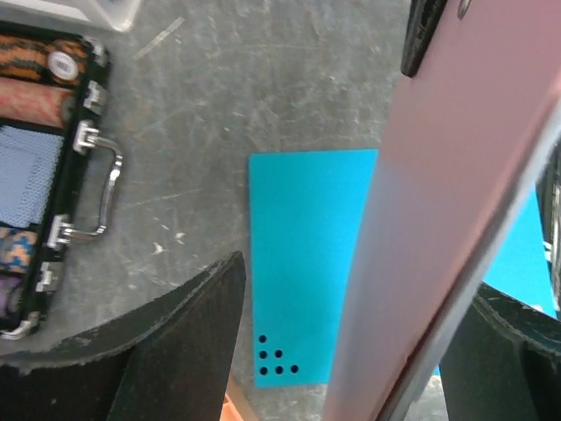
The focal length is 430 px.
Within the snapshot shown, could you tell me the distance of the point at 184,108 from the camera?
477mm

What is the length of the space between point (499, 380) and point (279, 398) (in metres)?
0.390

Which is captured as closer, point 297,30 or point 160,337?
point 160,337

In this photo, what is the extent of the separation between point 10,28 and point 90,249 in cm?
23.8

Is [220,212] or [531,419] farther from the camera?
[220,212]

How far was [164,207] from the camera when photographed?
465 millimetres

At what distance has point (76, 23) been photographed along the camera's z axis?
1.634 feet

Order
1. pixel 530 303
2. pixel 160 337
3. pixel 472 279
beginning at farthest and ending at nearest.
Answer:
pixel 530 303 → pixel 160 337 → pixel 472 279

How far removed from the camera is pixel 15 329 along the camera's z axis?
42.5cm

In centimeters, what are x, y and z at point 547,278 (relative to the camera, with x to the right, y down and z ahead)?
(27.6, 7.1, 40.5)

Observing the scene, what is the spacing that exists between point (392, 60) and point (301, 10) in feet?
0.389

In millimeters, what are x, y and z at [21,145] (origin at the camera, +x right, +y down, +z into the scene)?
(-255, -65, 460)

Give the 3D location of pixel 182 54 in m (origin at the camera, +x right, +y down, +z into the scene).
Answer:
(-0.106, -0.172, 0.486)

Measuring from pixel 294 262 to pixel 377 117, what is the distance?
0.597 feet

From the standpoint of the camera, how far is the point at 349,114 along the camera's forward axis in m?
0.462

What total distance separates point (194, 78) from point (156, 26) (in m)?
0.074

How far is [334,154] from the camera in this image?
453 mm

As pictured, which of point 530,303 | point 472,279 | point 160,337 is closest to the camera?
point 472,279

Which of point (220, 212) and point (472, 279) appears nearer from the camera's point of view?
point (472, 279)

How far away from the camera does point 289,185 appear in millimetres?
451

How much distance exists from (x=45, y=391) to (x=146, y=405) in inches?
1.21

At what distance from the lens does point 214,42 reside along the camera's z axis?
485 millimetres

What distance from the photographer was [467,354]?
0.100 m
